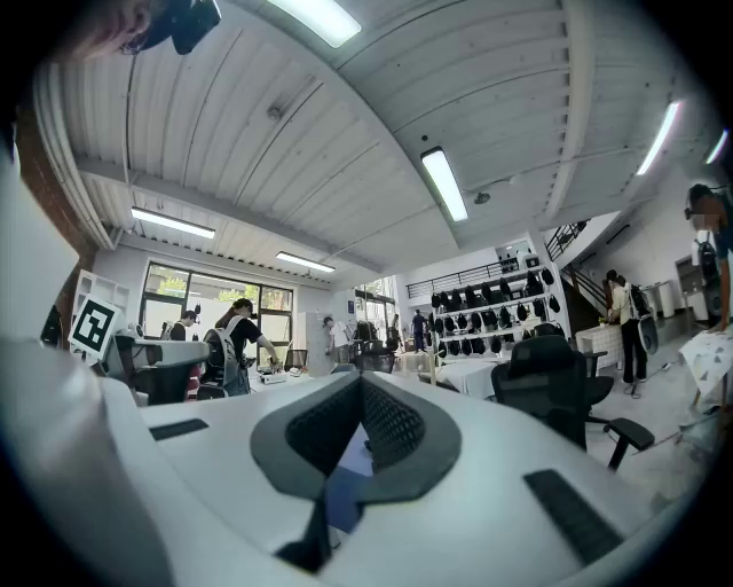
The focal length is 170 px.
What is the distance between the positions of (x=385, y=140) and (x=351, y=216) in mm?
1303

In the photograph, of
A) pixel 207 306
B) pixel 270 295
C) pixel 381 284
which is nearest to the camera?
pixel 207 306

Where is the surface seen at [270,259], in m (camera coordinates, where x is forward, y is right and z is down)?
(3.579, -2.074, -0.657)

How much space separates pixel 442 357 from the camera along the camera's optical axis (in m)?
2.734

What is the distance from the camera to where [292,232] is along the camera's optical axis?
2.569 meters

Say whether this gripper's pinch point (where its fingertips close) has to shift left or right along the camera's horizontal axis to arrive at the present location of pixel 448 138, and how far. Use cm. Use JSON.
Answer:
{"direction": "right", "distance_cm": 84.2}

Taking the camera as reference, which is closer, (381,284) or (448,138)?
(448,138)

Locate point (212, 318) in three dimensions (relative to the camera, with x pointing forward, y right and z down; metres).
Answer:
(3.153, -3.416, 0.661)

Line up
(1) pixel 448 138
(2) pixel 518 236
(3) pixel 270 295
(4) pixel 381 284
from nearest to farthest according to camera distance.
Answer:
(1) pixel 448 138, (2) pixel 518 236, (3) pixel 270 295, (4) pixel 381 284

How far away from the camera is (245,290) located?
3888mm

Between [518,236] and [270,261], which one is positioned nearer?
[518,236]

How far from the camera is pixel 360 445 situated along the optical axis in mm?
549

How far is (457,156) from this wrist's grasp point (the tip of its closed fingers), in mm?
2269

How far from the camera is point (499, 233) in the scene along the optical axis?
2780 millimetres

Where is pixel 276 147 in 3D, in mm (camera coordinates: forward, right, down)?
(1281, -835, -1363)

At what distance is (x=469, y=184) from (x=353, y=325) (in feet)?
17.315

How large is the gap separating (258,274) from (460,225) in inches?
176.40

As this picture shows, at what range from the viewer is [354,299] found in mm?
6328

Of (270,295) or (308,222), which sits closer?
(308,222)

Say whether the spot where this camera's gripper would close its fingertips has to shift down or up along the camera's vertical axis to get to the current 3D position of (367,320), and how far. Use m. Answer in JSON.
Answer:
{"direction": "down", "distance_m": 1.098}

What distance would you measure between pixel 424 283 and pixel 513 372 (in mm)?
7481

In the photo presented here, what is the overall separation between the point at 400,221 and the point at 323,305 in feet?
11.804

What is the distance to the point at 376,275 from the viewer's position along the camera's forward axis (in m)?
4.562

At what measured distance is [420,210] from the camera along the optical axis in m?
2.375

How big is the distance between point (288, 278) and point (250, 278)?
3.198ft

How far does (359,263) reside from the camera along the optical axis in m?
3.746

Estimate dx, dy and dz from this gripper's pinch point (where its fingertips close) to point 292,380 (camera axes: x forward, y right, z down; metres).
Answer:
(1.662, -0.805, 0.992)
